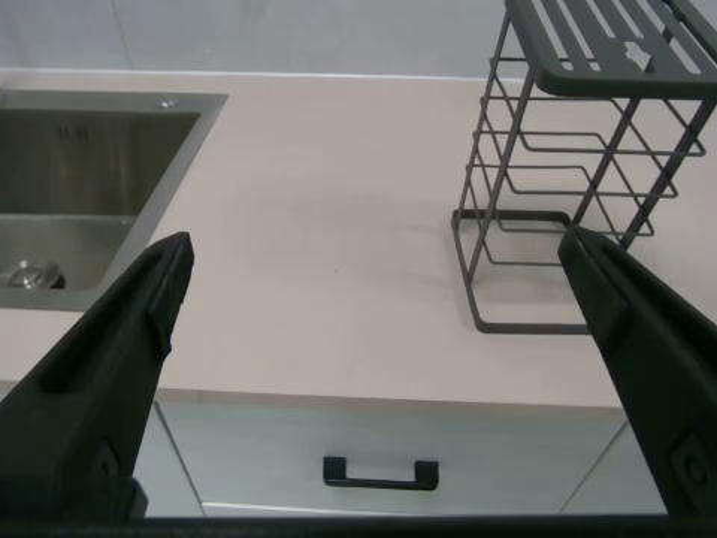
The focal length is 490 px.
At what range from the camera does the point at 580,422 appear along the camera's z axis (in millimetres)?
375

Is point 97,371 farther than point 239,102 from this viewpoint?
No

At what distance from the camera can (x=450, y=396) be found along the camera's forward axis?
0.340 metres

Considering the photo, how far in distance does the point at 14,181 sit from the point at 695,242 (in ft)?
2.818

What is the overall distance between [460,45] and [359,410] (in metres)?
0.608

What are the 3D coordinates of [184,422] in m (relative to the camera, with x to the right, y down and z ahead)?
(-0.138, 0.122, 0.381)

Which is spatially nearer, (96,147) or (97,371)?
(97,371)

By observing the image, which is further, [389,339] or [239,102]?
[239,102]

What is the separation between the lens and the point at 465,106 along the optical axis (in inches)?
27.18

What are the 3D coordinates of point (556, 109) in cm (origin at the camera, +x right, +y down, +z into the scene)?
(27.9, -22.4, 69.9)

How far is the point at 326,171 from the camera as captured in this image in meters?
0.551

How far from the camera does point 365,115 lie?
657 mm

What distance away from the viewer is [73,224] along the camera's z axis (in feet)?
2.313

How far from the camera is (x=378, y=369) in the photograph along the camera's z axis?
355mm

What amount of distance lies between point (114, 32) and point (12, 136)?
21.1cm

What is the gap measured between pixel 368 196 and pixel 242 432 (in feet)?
0.867

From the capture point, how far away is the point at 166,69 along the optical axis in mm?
752
